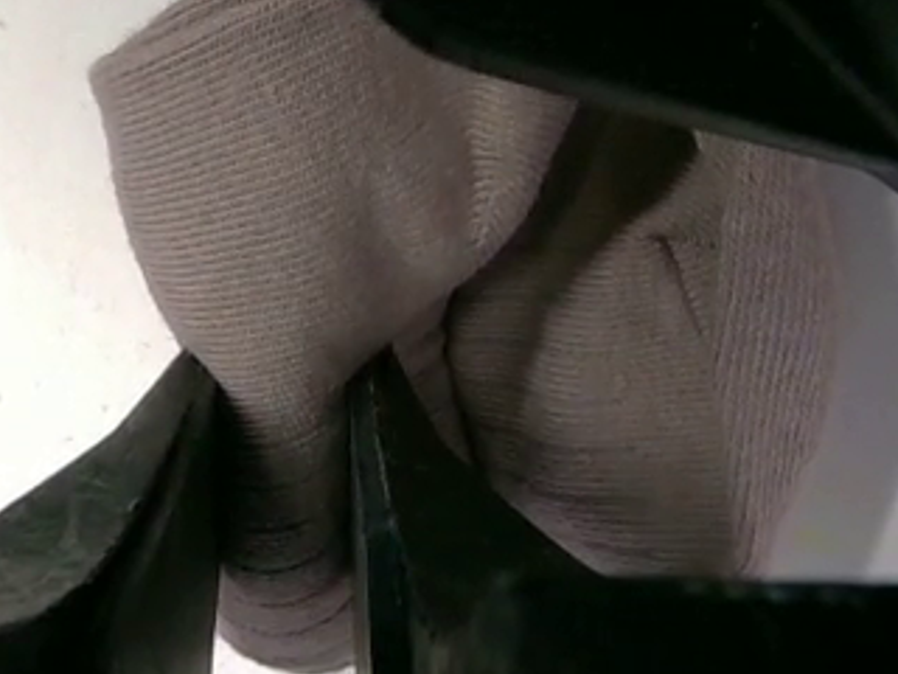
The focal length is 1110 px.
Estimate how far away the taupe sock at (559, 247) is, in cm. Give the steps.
Physical size ≈ 7.0 cm
Edge pixels: (179, 335), (814, 189)
Size in pixels = sqrt((814 - 179)^2 + (335 - 189)^2) = 652 px
Depth = focal length * physical size / size in pixels = 1110 * 7.0 / 652 = 11.9 cm
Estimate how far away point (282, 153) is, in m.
0.11
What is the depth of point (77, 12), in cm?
19.6
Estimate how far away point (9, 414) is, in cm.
22.5
